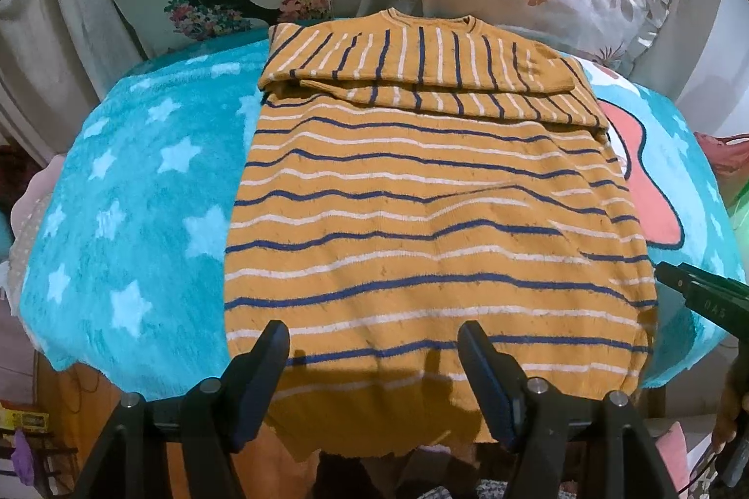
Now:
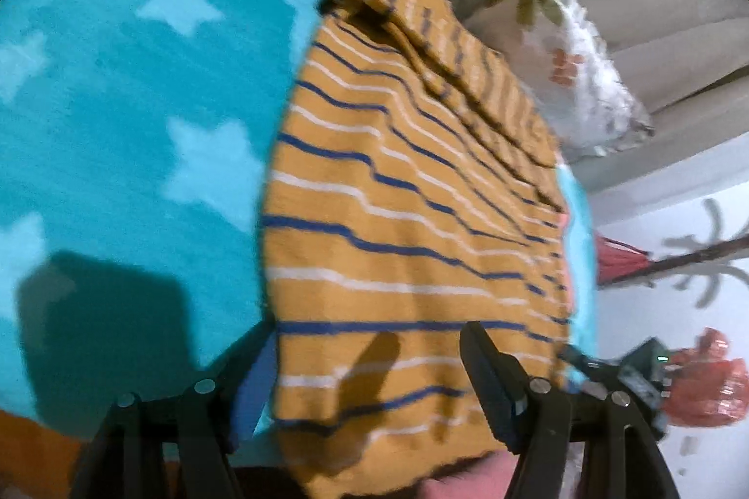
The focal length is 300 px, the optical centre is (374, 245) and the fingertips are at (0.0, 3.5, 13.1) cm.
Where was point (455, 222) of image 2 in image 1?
[386, 200]
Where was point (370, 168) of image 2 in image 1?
[285, 196]
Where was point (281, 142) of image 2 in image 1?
[233, 207]
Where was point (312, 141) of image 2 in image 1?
[250, 197]
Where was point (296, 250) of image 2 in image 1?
[234, 263]
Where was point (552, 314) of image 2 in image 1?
[614, 252]
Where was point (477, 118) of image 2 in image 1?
[426, 94]
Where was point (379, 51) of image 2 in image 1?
[306, 104]
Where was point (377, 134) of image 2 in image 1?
[289, 171]
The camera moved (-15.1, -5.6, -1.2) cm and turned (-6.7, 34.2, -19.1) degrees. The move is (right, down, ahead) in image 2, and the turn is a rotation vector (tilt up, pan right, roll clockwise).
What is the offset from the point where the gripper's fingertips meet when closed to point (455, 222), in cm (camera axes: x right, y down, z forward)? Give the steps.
In image 1: (386, 200)
Lens distortion: small
Corrected for the turn = (386, 200) rotated by (6.7, -34.2, 19.1) degrees = (214, 126)
Parallax in x = 214 - 455 = -241 px
Pixels from centre = 214 - 374 = -160 px
Depth = (focal length · move right - pixels from centre · move ahead) / parallax = (300 · (-15.1) - (-160) · (-1.2)) / (-241) = (-4530 - 192) / (-241) = -4722 / (-241) = 19.6 cm
Right of the camera = (x - centre x) · depth / focal length = (455 - 374) · 19.6 / 300 = 5.3 cm
Down from the camera = (y - centre y) · depth / focal length = (222 - 245) · 19.6 / 300 = -1.5 cm
Offset = (right, down, depth) - fingertips = (5.3, -1.5, 19.6) - (0.0, 3.5, 13.1) = (5.3, -5.0, 6.5) cm
Between the fingers? no
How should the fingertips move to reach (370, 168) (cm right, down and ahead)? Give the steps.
In image 1: (285, 196)
Lens distortion: small
Corrected for the turn = (285, 196) rotated by (6.7, -34.2, 19.1) degrees = (49, 43)
Parallax in x = 49 - 370 = -321 px
Pixels from centre = 49 - 374 = -325 px
Depth = (focal length · move right - pixels from centre · move ahead) / parallax = (300 · (-15.1) - (-325) · (-1.2)) / (-321) = (-4530 - 390) / (-321) = -4920 / (-321) = 15.3 cm
Right of the camera = (x - centre x) · depth / focal length = (370 - 374) · 15.3 / 300 = -0.2 cm
Down from the camera = (y - centre y) · depth / focal length = (168 - 245) · 15.3 / 300 = -3.9 cm
Offset = (right, down, depth) - fingertips = (-0.2, -3.9, 15.3) - (0.0, 3.5, 13.1) = (-0.2, -7.4, 2.2) cm
Between the fingers? no
